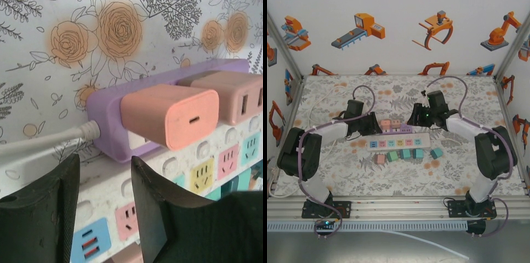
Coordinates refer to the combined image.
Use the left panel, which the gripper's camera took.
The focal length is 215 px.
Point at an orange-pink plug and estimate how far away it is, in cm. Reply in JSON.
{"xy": [176, 115], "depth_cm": 10.9}
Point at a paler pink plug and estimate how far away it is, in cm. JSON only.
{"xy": [236, 96], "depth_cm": 12.4}
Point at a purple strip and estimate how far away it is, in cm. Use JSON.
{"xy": [107, 118], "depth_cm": 13.8}
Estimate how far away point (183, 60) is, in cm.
19.9
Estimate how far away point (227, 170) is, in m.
0.23
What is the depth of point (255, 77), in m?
0.13
